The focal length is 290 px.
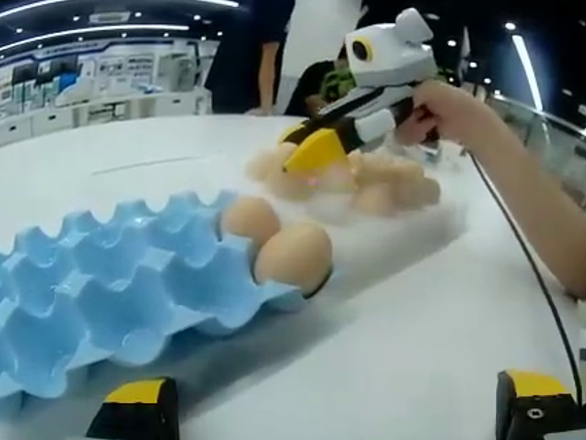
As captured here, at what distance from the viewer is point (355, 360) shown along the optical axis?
14.4 cm

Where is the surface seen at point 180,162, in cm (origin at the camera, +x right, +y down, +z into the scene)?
(-18.0, -9.3, 43.2)

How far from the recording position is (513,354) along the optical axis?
0.14 metres

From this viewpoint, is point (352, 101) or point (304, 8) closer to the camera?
point (352, 101)

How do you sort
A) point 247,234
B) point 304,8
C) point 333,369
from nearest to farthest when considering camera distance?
1. point 333,369
2. point 247,234
3. point 304,8

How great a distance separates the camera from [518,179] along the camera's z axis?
0.23 metres

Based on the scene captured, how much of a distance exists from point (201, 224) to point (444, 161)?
0.83m

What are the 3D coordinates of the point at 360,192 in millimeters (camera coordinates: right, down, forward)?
(60, -25, 256)

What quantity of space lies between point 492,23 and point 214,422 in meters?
4.66

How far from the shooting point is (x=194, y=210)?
22.0cm

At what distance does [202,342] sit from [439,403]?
0.13m

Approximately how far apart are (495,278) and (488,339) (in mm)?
102

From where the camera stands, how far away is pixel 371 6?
324.0 cm

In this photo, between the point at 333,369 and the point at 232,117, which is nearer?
the point at 333,369

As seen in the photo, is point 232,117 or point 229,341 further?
point 232,117

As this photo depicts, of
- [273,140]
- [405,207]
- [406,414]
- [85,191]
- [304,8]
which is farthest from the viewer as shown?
[304,8]

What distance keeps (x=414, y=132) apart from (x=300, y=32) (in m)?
3.40

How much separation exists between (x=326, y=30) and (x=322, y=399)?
12.574 ft

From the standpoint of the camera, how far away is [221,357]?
0.14m

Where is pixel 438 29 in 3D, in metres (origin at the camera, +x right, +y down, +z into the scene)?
(2.091, -3.039, 3.342)

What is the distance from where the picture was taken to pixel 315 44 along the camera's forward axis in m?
3.05

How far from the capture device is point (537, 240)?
9.03 inches

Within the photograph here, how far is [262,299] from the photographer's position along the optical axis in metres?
0.14
